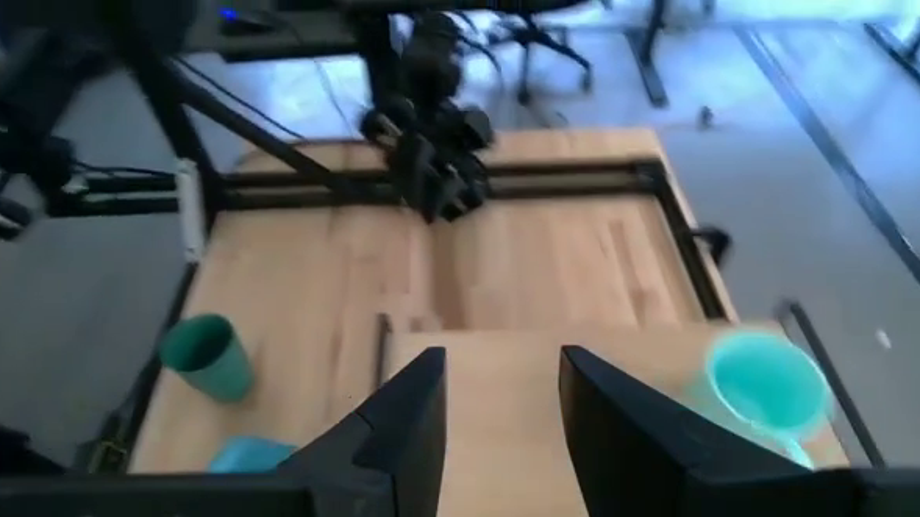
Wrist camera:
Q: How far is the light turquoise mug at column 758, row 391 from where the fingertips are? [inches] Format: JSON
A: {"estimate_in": 15.7}
